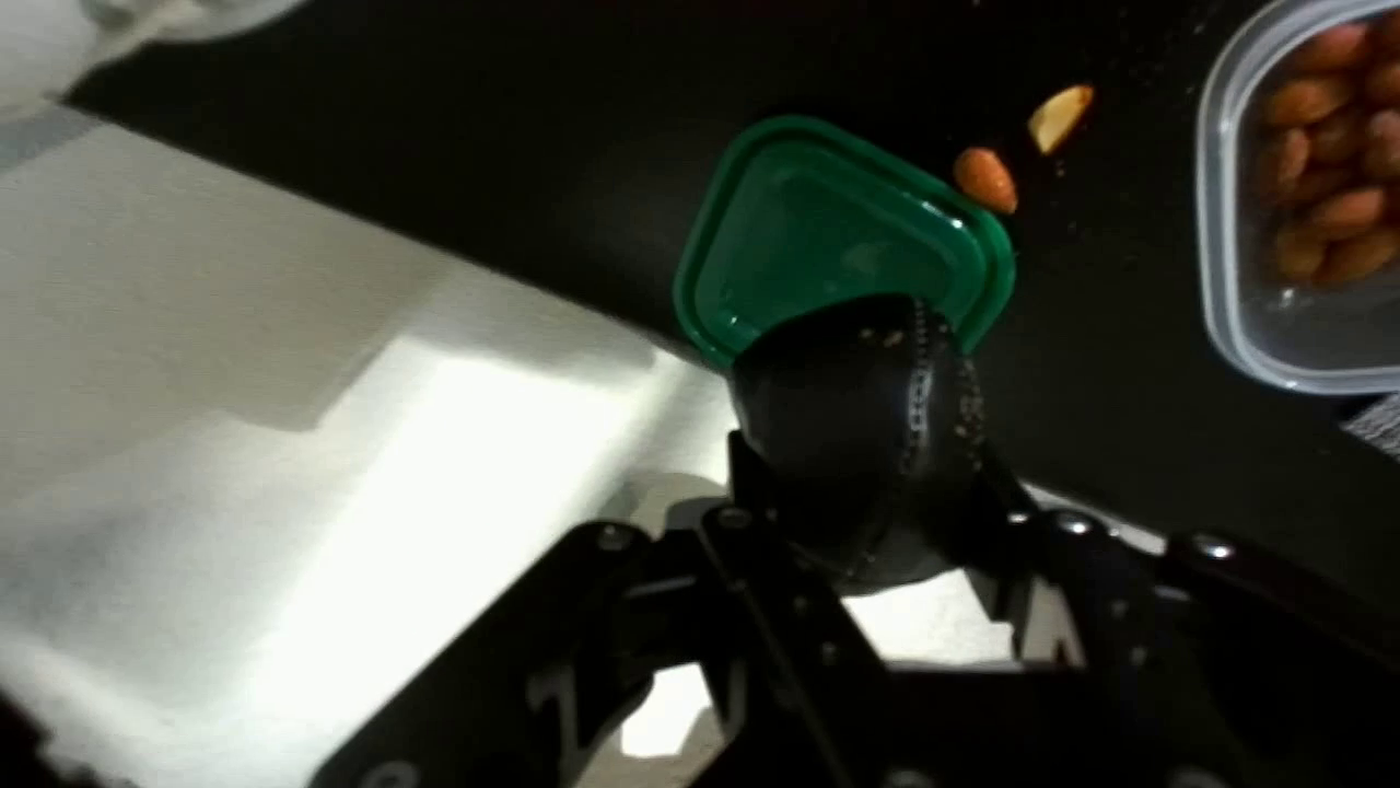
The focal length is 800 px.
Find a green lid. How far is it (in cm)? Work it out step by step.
Position in the image: (833, 226)
Opposite edges: (687, 246), (1001, 225)
Span in pixels = √((1001 − 687)² + (246 − 225)²) = 315 px
Real span ≈ 9.2 cm
Distance from the camera = focal length × real span ÷ span in pixels = 800 × 9.2 ÷ 315 = 23.4 cm
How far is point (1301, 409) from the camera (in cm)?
22.2
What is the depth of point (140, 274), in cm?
26.5
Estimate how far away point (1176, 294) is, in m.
0.216
